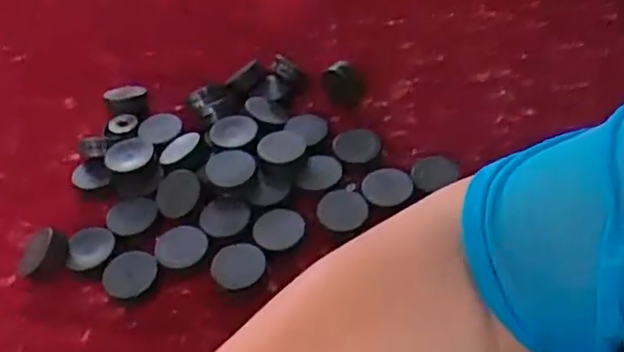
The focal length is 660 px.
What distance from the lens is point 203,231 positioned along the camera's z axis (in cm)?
41.3

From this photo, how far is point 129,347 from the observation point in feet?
1.21

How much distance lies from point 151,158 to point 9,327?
0.14 m

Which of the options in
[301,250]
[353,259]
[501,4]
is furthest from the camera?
[501,4]

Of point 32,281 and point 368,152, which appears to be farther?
point 368,152

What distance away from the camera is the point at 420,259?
1.034 feet

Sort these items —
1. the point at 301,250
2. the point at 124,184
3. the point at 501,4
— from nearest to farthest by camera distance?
the point at 301,250
the point at 124,184
the point at 501,4

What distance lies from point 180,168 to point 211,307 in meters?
0.10

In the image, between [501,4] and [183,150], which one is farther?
[501,4]

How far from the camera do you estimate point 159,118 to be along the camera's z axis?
483 mm

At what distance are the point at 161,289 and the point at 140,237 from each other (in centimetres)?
4.6

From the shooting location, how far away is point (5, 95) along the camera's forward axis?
0.52 m

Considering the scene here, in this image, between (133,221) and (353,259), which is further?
(133,221)

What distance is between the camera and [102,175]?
1.453ft

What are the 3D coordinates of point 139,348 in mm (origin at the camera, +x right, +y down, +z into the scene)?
(-97, 97, 369)

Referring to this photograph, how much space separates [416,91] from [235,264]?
0.20 metres

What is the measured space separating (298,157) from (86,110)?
7.50 inches

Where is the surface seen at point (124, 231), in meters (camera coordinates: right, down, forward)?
(-0.119, 0.035, 0.418)

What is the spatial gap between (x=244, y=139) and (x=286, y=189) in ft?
0.15

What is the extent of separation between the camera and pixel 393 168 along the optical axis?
0.44 meters

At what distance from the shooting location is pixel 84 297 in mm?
395

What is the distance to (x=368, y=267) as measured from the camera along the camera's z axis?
317mm

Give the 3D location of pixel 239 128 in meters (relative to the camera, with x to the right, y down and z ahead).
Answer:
(-0.050, -0.033, 0.451)
